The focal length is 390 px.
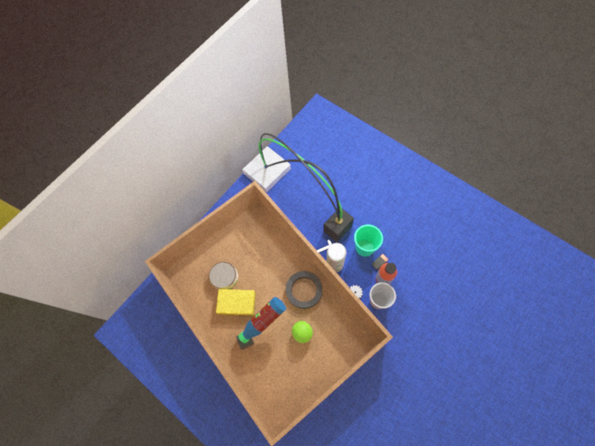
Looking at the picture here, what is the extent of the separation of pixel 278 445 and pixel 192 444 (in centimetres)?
78.3

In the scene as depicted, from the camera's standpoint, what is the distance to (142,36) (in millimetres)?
2499

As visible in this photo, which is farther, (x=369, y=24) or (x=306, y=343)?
(x=369, y=24)

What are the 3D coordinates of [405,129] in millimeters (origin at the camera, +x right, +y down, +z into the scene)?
(594, -512, 2150)

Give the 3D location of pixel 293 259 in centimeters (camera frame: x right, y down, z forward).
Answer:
(-1.1, 11.4, 122.9)

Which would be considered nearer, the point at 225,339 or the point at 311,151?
the point at 225,339

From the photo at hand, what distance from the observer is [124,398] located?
5.636 feet

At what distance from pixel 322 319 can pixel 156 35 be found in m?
2.221

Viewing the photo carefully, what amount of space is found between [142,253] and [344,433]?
89.7 centimetres

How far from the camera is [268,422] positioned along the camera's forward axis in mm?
1048

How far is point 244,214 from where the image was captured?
1.293 meters

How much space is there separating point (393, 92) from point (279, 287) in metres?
1.531

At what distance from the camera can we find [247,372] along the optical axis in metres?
1.114

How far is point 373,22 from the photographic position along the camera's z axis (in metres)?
2.445

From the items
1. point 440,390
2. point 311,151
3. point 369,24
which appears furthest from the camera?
point 369,24

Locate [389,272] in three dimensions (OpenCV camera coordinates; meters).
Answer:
(0.250, 0.136, 1.069)

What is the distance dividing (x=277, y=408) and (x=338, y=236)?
51.5 cm

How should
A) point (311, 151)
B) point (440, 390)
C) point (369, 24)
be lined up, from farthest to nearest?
point (369, 24) → point (311, 151) → point (440, 390)

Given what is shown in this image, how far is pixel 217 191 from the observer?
62.67 inches

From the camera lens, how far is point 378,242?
117.4cm

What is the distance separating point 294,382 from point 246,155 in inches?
35.94

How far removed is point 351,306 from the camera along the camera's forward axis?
3.809 ft
